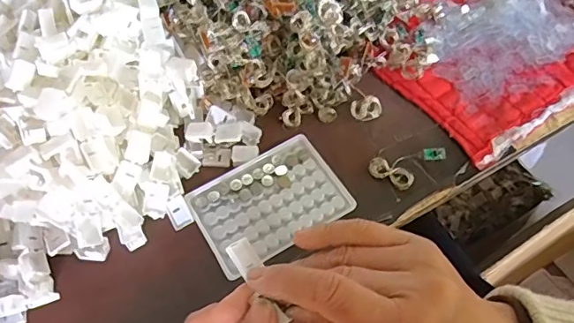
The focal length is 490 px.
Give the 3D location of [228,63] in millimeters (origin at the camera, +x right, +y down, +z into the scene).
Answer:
(-57, -95, 478)

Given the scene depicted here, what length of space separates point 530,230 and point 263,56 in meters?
0.85

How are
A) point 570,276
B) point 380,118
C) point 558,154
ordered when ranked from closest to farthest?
point 380,118
point 570,276
point 558,154

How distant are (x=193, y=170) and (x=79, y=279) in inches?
5.40

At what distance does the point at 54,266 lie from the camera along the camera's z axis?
42.8 centimetres

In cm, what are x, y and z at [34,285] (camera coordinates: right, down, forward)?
(-20.4, 10.1, 40.1)

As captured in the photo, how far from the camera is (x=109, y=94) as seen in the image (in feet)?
1.46

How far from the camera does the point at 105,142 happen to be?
42.2 centimetres

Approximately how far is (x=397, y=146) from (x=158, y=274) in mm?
251

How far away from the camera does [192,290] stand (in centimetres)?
41.4

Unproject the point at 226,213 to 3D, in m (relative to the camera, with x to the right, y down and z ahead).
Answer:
(-0.054, 0.047, 0.445)

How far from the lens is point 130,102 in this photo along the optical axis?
456 mm

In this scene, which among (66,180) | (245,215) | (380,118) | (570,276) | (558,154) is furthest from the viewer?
(558,154)

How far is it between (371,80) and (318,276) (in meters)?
0.33

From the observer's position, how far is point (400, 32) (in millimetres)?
531

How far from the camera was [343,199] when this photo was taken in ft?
1.47

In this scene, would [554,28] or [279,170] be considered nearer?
[279,170]

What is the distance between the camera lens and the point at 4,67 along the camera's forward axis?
0.43m

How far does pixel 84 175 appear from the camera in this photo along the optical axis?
407mm

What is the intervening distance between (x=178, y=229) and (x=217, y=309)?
0.572 feet

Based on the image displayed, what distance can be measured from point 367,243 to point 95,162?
0.842 feet

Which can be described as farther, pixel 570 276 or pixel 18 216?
pixel 570 276

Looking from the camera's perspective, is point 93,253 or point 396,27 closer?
point 93,253
